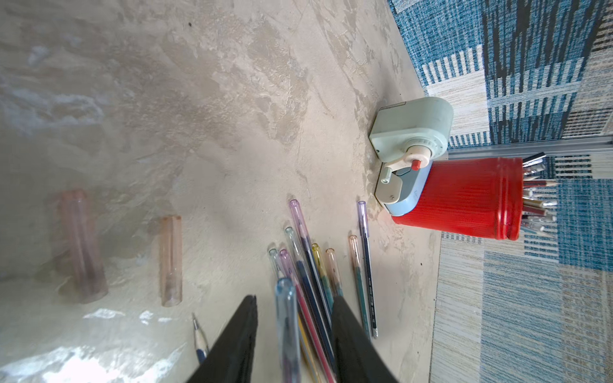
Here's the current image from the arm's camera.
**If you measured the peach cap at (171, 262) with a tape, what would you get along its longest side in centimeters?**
Along its longest axis, the peach cap at (171, 262) measures 4.9 centimetres.

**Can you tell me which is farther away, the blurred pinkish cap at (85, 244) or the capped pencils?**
Comparing the blurred pinkish cap at (85, 244) with the capped pencils, the object at greater depth is the capped pencils.

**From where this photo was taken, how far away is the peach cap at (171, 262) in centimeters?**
The range from the camera to the peach cap at (171, 262) is 12.4 centimetres.

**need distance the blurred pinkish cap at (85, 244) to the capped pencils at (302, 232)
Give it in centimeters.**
Between the blurred pinkish cap at (85, 244) and the capped pencils, the distance is 14.1 centimetres.

